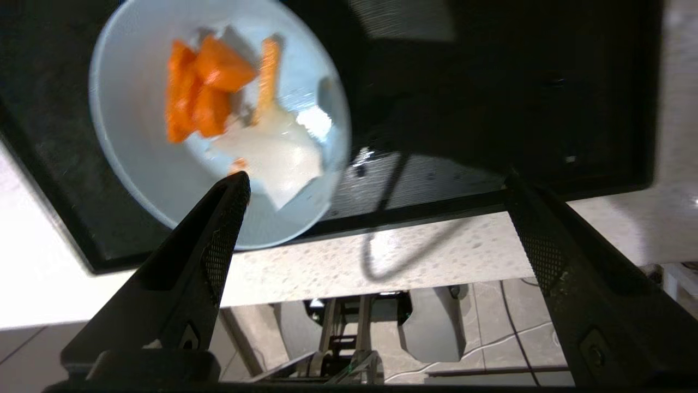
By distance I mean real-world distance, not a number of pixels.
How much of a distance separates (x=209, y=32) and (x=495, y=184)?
0.548 feet

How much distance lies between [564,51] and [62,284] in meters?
0.385

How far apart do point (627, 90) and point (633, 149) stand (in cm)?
3.0

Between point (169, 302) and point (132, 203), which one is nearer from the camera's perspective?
point (169, 302)

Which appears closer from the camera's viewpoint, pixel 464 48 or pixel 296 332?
pixel 464 48

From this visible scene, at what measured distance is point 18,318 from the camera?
1.031 feet

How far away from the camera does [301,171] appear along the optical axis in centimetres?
19.6

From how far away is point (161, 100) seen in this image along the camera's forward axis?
182 millimetres

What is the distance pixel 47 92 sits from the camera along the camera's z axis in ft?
0.700

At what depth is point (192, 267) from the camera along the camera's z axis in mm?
79

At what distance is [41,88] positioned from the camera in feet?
0.698

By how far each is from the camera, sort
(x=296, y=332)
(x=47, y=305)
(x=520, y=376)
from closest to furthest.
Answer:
(x=47, y=305)
(x=296, y=332)
(x=520, y=376)

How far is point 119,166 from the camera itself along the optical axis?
0.171 metres

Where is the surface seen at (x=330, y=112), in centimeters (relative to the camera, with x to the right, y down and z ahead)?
(-1.0, -4.5, 18.4)

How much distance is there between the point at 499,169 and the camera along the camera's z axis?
0.630ft

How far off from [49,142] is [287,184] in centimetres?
16.8

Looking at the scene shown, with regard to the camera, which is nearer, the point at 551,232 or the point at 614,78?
the point at 551,232

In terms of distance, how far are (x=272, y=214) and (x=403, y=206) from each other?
0.076 metres

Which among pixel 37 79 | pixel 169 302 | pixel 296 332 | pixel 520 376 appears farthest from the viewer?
pixel 520 376

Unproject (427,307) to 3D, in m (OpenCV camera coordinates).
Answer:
(0.224, 0.319, 1.028)

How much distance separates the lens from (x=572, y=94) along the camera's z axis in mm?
170

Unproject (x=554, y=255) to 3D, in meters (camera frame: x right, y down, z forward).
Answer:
(0.052, 0.015, 0.089)

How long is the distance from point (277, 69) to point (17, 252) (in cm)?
27.2
